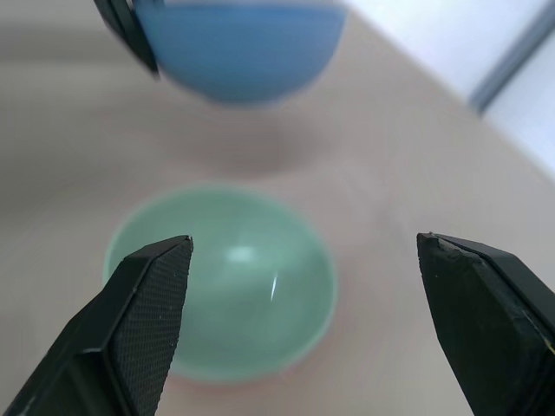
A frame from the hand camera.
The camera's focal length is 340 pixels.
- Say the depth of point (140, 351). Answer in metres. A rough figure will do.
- Looks like 0.07 m.
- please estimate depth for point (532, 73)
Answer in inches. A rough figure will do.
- It's about 28 in away.
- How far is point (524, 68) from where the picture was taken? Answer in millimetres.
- Looks like 717 mm.
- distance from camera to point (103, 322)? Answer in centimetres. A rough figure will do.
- The camera is 6 cm from point (103, 322).
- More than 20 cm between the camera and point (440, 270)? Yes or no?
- no
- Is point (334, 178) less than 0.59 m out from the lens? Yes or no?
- yes
